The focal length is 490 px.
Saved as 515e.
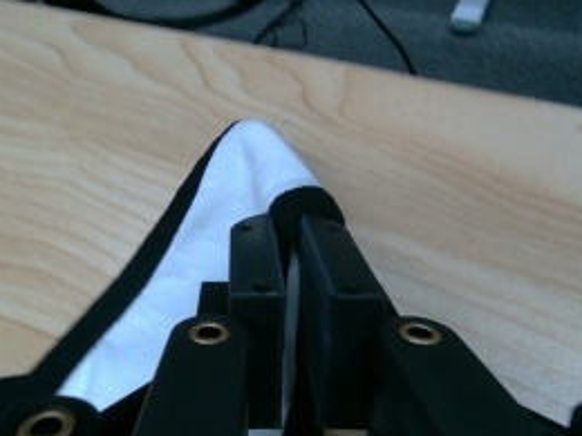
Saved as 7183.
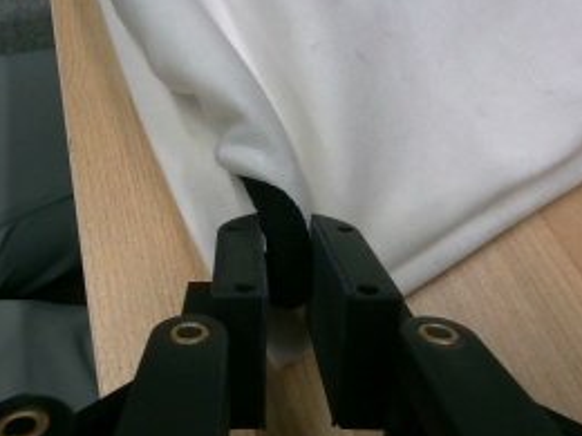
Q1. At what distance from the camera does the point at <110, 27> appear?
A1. 16.4 centimeters

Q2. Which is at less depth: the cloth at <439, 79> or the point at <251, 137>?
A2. the point at <251, 137>

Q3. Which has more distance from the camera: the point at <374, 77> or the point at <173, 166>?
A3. the point at <374, 77>

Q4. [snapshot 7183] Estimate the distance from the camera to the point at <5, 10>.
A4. 118.9 centimeters

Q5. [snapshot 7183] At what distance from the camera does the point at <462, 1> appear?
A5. 17.0 centimeters

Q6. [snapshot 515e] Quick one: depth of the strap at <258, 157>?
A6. 11.3 centimeters

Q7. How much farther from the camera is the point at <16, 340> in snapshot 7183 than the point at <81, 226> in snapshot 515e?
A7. 7.9 centimeters

